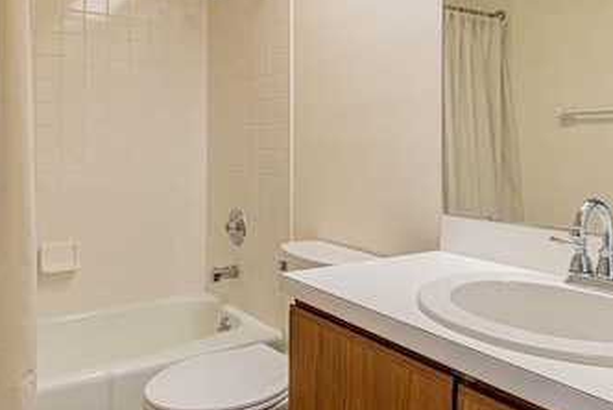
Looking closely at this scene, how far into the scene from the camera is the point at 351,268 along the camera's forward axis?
1.24 meters

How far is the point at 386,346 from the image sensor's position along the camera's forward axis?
3.14 ft

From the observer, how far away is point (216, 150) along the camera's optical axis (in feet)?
8.56

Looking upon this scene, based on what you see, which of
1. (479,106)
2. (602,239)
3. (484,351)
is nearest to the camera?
(484,351)

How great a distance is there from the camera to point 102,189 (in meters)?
2.37

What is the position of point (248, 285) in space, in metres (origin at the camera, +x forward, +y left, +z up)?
(2.41, 0.29, -0.37)

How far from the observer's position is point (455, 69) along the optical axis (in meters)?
1.44

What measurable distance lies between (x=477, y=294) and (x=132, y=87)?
6.35 feet

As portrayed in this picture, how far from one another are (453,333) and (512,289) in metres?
0.36

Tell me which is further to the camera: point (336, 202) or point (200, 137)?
point (200, 137)

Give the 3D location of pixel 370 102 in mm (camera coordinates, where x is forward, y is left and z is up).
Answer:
(1691, -207, 354)

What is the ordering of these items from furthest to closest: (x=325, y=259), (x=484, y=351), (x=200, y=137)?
(x=200, y=137)
(x=325, y=259)
(x=484, y=351)

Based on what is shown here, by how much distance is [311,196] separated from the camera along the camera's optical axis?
200 cm

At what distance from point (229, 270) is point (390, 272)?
1.35 m

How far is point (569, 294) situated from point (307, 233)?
1.07 m

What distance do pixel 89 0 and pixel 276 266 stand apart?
154cm

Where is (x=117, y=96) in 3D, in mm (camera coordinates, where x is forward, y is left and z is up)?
(2368, 955, 543)

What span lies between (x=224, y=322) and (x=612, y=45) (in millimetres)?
1888

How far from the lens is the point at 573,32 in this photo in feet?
3.98

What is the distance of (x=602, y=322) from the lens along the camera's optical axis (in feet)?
3.48

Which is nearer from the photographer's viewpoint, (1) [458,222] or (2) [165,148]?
(1) [458,222]

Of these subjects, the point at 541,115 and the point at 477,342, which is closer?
the point at 477,342

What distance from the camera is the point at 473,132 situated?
1429 millimetres
